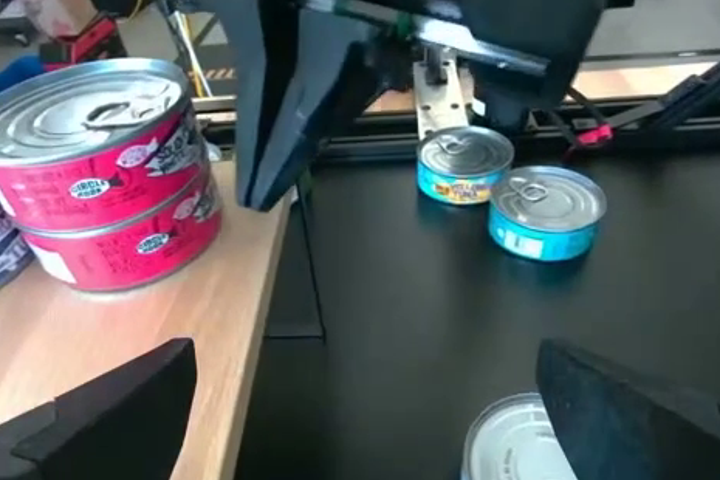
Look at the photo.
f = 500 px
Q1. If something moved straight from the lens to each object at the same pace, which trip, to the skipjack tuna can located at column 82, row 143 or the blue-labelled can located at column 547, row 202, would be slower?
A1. the blue-labelled can

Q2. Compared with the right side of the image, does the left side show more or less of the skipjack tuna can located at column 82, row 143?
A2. more

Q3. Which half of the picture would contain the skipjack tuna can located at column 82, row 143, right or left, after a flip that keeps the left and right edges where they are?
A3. left

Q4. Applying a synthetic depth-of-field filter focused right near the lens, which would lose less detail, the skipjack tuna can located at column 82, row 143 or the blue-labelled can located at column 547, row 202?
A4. the skipjack tuna can

